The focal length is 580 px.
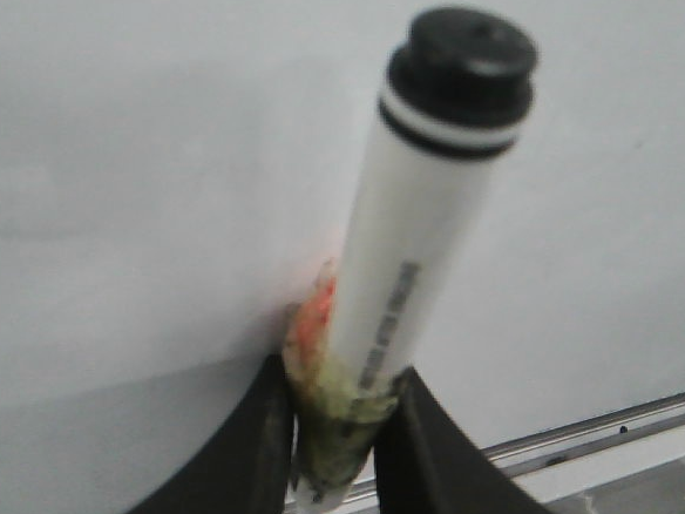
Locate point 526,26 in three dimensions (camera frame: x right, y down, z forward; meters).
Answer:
(0.029, -0.037, 0.092)

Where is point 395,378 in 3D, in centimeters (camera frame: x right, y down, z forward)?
(0.9, 1.9, 9.4)

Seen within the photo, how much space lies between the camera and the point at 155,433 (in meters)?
0.134

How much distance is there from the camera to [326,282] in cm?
11.1

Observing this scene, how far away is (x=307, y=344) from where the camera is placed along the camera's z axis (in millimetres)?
105

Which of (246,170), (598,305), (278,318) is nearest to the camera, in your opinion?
(246,170)

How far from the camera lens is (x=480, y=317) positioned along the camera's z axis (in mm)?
145

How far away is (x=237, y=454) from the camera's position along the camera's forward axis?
8.2 cm

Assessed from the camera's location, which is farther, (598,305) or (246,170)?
(598,305)

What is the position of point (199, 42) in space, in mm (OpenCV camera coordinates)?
(-19, -29, 77)

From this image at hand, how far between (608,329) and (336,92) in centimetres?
12.4

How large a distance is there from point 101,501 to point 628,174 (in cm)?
14.5

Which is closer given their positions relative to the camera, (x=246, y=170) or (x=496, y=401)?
(x=246, y=170)

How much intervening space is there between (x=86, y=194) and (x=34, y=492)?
3.31 inches

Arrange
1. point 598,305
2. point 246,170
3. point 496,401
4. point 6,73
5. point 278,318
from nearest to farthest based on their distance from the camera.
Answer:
point 6,73
point 246,170
point 278,318
point 598,305
point 496,401

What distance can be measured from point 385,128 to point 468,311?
90mm

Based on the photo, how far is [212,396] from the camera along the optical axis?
0.131 metres

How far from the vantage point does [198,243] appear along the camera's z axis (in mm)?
100

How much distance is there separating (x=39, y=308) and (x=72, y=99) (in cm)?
4.0

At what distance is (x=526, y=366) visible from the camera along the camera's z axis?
0.171m

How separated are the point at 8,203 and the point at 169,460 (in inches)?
1.70

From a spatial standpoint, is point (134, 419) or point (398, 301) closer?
point (398, 301)

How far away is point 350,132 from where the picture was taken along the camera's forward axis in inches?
3.72
